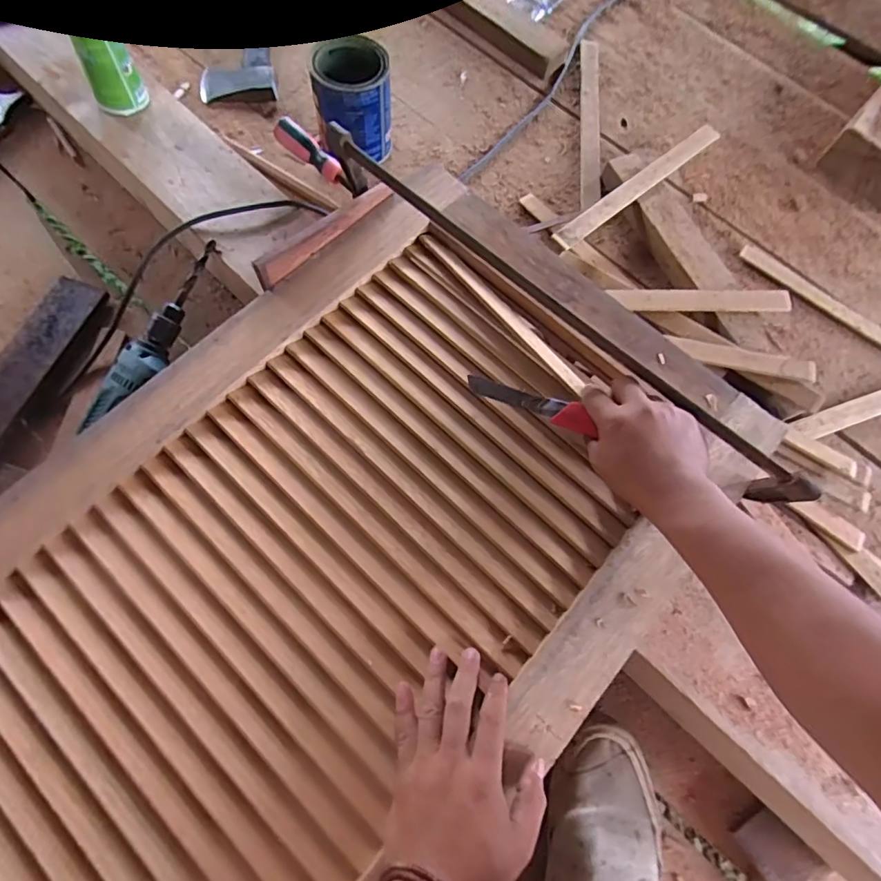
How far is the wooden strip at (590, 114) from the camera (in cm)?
83.1
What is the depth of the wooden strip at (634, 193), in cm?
74.9
